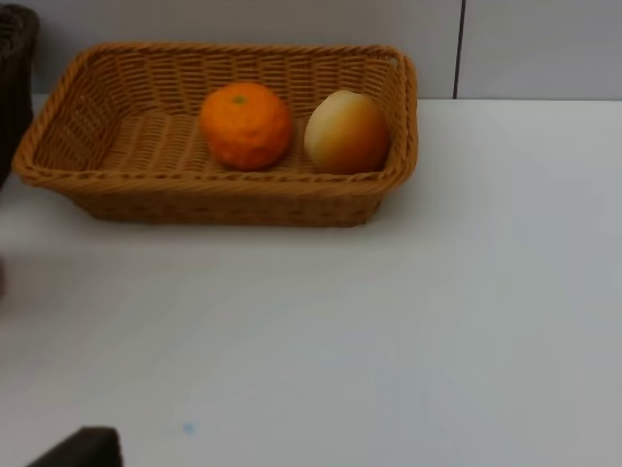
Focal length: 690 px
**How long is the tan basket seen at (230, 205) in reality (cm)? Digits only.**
30.1

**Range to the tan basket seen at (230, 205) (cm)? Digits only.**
52.8

